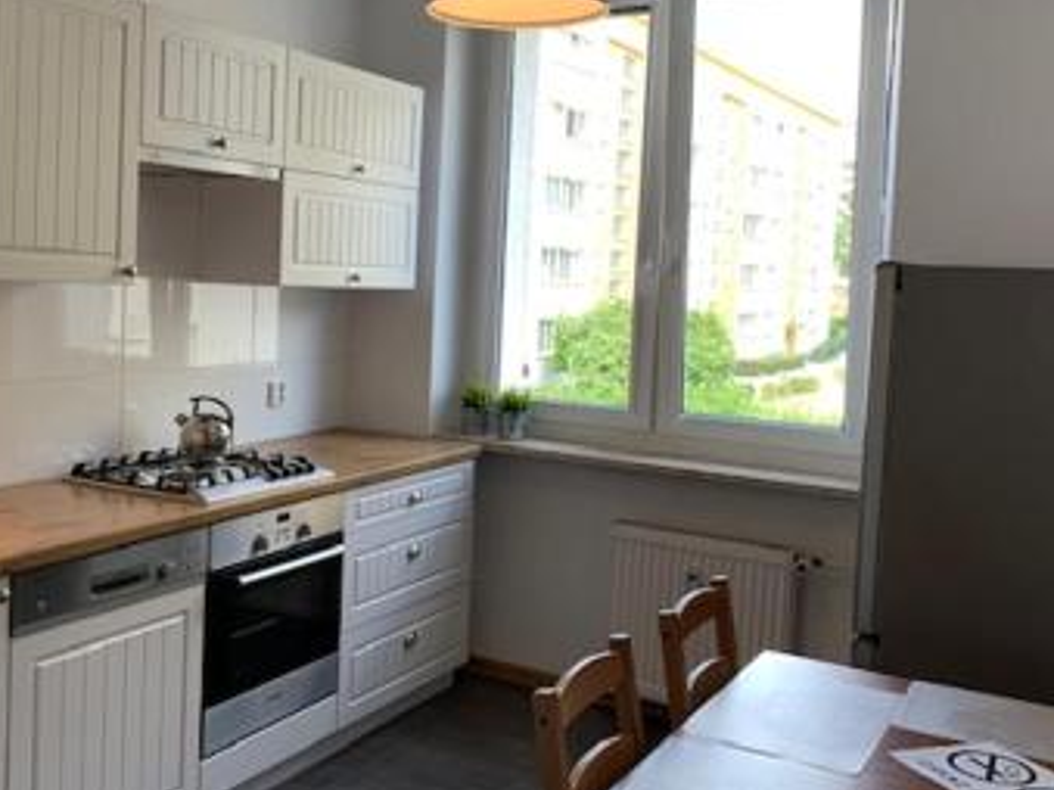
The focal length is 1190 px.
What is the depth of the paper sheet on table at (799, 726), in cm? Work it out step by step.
Opposite edges: (708, 701), (882, 739)
Real size ≈ 29.6 cm
Apparent size = √((882 - 708)² + (739 - 701)²) = 178 px
Distance = focal length × real size / apparent size = 1190 × 29.6 / 178 = 197.9 cm
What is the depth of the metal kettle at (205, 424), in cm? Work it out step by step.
Opposite edges: (205, 394), (205, 461)
Real size ≈ 19.0 cm
Apparent size = 461 - 394 = 67 px
Distance = focal length × real size / apparent size = 1190 × 19.0 / 67 = 337.5 cm
